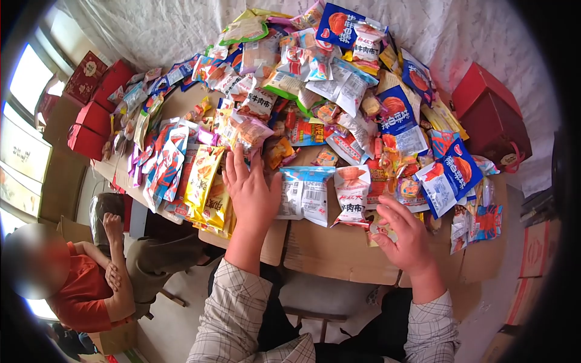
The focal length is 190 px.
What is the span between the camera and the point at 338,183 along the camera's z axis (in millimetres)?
377

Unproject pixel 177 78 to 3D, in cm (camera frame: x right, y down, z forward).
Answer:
(-39.9, -36.4, 55.6)

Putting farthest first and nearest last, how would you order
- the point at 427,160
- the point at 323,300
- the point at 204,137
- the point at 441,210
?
the point at 323,300 > the point at 204,137 > the point at 427,160 > the point at 441,210

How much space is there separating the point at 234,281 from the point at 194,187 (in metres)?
0.242

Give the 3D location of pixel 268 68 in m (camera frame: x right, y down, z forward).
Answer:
(-0.032, -0.246, 0.384)

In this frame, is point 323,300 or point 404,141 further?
point 323,300

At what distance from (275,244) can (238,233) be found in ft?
0.341

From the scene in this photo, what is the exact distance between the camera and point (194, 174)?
42.2 centimetres

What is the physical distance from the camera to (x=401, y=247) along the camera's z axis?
237 millimetres

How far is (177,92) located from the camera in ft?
1.897

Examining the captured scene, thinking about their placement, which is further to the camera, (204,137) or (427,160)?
(204,137)

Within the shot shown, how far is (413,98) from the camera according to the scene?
329 millimetres

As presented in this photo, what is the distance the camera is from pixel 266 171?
16.20 inches

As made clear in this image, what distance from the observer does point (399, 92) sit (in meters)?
0.338

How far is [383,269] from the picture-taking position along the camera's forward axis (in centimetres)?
33.3

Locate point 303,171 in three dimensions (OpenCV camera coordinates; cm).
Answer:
(4.2, -0.6, 37.4)

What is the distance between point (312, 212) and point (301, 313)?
2.162ft

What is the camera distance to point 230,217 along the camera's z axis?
396 millimetres

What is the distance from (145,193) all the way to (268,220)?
1.387 feet

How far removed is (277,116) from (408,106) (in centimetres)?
31.4

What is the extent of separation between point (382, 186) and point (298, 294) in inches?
25.58

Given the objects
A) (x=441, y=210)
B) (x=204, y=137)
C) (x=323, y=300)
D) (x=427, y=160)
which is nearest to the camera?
(x=441, y=210)
